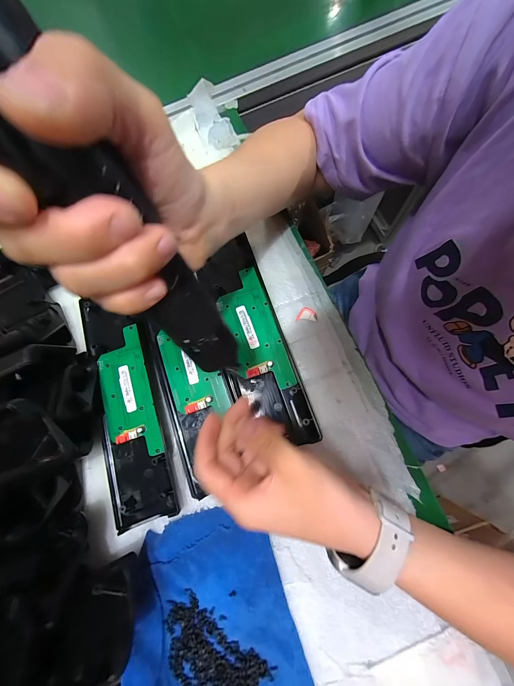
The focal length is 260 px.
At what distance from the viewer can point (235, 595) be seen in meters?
0.23

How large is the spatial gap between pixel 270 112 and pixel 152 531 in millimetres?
580

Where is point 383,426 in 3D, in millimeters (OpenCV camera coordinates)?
(124, 82, 256)

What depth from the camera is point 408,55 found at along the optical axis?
19.9 centimetres

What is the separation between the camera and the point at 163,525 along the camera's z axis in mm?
248

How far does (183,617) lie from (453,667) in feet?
0.72

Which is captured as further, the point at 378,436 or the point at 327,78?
the point at 327,78

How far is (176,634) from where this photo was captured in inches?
8.83

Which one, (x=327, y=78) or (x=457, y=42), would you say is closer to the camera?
(x=457, y=42)

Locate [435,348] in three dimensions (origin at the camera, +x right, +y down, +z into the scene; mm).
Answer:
(186, 6, 272)

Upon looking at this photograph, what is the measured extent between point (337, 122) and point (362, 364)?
23.0 cm

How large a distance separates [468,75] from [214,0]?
3.216ft

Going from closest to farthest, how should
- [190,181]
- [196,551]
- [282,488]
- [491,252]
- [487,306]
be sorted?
[190,181]
[282,488]
[491,252]
[487,306]
[196,551]

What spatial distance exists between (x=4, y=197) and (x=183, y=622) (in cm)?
31.7

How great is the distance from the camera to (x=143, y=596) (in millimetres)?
222

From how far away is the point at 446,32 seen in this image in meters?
0.17

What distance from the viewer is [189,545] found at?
23.7cm

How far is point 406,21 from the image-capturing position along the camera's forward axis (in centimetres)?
37.5

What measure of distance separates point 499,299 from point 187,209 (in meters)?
0.24

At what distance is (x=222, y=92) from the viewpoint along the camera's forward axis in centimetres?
38.1

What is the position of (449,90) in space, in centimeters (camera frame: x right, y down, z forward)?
(13.1, -17.2, 17.9)

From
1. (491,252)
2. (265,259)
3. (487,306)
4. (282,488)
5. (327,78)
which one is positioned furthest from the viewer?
(327,78)

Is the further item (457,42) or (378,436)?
(378,436)
